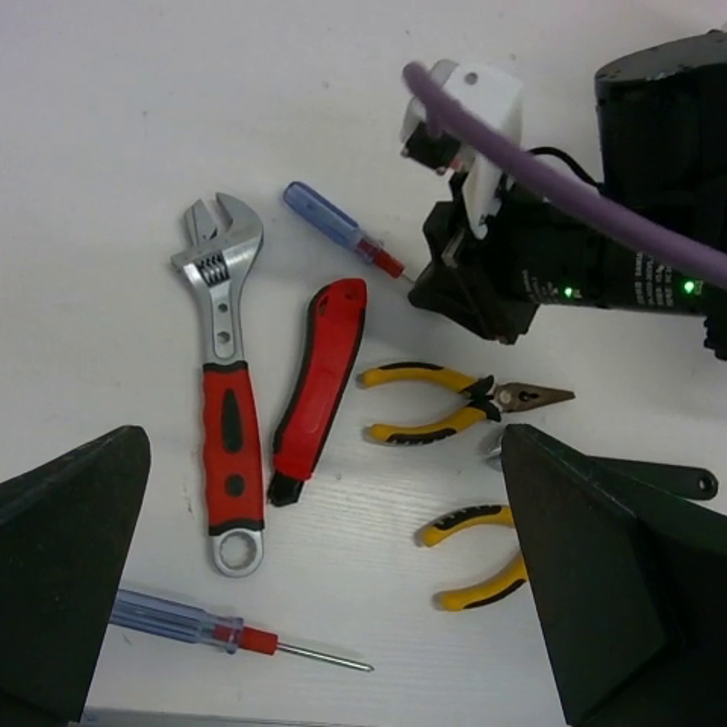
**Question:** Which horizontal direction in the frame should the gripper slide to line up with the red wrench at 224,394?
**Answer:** Left

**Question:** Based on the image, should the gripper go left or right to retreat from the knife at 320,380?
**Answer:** Right

